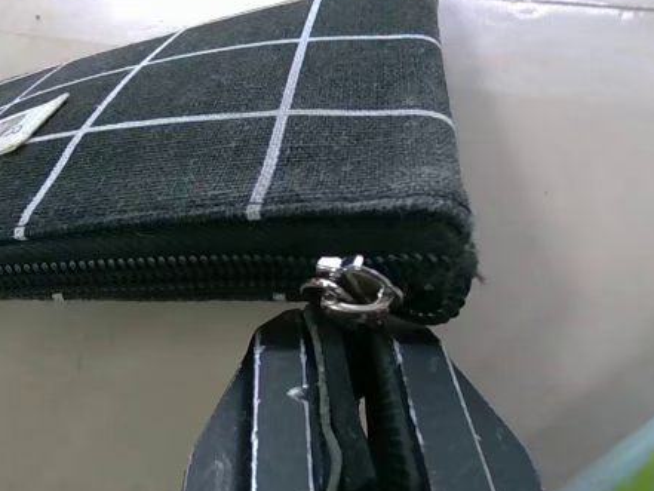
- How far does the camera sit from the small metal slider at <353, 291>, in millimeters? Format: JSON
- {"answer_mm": 82}
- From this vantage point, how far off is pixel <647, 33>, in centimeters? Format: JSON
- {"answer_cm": 16.1}
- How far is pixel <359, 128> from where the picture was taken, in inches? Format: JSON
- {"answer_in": 3.9}
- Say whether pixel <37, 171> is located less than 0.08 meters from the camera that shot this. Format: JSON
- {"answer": false}
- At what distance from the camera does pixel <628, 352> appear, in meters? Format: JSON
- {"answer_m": 0.111}
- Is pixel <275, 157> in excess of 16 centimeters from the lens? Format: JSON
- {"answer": false}
